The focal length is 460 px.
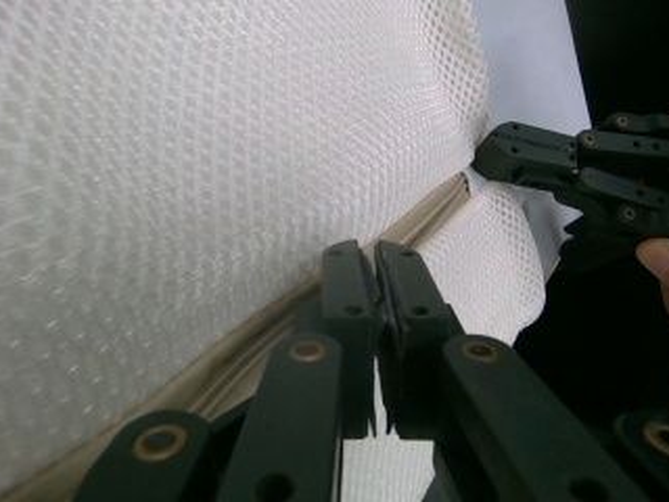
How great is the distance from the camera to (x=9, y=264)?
7.9cm

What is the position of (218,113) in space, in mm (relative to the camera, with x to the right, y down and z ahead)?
(-29, -34, 113)

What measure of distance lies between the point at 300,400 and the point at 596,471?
35 millimetres

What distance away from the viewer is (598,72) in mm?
409

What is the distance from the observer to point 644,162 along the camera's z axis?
0.673 ft

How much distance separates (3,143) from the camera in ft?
0.26

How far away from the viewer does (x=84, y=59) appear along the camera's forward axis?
0.09m

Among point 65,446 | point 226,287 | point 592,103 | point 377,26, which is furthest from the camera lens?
point 592,103

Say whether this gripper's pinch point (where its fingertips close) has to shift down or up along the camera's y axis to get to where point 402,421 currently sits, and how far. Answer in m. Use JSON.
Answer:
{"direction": "down", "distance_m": 0.023}

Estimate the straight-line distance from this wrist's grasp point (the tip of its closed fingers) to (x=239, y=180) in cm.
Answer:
4.0

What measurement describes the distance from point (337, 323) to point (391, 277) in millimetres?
20

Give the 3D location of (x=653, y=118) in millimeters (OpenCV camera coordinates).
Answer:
(146, -61, 210)

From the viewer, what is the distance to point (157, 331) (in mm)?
100

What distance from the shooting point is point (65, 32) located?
0.09 metres

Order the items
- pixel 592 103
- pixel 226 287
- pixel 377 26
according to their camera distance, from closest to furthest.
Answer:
pixel 226 287 → pixel 377 26 → pixel 592 103

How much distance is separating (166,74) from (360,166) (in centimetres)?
6.5

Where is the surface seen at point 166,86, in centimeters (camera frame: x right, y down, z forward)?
(-3.9, -3.8, 10.4)

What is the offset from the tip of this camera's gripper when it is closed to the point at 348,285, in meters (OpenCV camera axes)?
(-0.004, -0.001, -0.025)

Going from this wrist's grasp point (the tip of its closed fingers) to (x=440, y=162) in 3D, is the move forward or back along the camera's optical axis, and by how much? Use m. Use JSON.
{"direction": "forward", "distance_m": 0.069}

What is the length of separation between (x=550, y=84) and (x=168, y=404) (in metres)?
0.33

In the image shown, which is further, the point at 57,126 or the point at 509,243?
the point at 509,243

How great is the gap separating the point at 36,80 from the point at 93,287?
0.04 metres

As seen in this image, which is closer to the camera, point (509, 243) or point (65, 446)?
point (65, 446)

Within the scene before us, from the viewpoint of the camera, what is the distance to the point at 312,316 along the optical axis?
90 millimetres

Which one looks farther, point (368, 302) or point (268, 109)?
point (268, 109)

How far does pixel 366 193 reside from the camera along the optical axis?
14.9 cm

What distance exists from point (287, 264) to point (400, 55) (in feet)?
0.34
